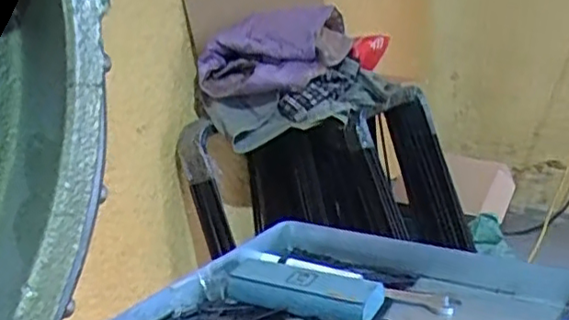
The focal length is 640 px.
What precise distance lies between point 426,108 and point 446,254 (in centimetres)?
102.4

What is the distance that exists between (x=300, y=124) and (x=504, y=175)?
96.3cm

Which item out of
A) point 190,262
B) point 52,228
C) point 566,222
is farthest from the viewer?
point 566,222

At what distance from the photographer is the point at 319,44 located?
1.496 metres

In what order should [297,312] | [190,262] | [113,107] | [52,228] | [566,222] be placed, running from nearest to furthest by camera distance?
[52,228] < [297,312] < [113,107] < [190,262] < [566,222]

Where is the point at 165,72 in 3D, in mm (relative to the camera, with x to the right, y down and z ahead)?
(-288, -213, 1547)

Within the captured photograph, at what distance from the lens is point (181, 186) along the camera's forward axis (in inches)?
63.76

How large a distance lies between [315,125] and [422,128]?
1.125ft

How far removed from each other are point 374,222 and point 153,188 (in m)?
0.603

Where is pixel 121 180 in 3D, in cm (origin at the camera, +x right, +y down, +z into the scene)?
(-38.1, 4.8, 149.2)

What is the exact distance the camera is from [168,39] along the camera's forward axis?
149.8cm

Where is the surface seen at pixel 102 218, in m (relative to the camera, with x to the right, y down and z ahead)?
(-0.428, 0.137, 1.500)

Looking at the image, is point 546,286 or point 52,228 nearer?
point 52,228

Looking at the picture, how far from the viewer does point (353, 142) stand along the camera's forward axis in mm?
1601

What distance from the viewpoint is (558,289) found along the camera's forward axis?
63.7cm

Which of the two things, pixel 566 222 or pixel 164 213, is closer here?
pixel 164 213

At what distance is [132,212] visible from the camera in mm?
1540

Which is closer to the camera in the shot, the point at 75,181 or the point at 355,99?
the point at 75,181

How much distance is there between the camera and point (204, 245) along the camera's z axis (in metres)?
1.625

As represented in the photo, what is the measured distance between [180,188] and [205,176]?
137mm

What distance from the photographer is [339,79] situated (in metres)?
1.505

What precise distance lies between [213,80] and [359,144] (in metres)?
0.396

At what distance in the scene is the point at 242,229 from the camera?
1.913 meters
